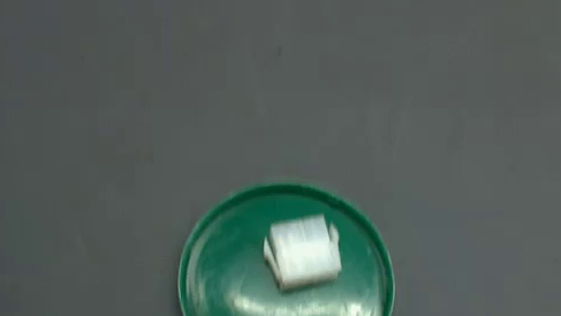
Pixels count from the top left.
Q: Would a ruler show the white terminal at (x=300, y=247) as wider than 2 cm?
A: Yes.
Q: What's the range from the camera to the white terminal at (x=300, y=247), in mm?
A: 289
